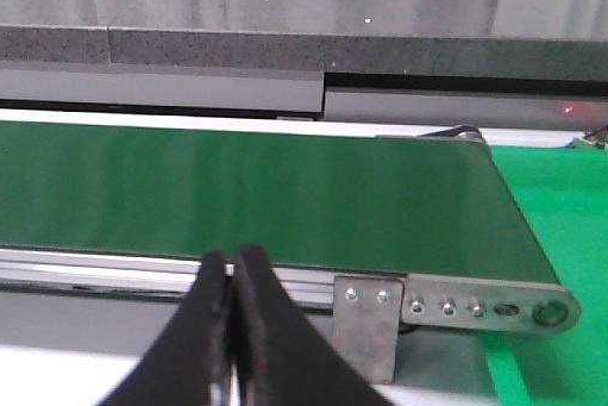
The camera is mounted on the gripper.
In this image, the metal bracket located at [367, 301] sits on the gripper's right.
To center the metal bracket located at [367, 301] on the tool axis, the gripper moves 6.7 centimetres to the right and 11.4 centimetres down.
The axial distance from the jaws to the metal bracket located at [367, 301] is 15.2 centimetres.
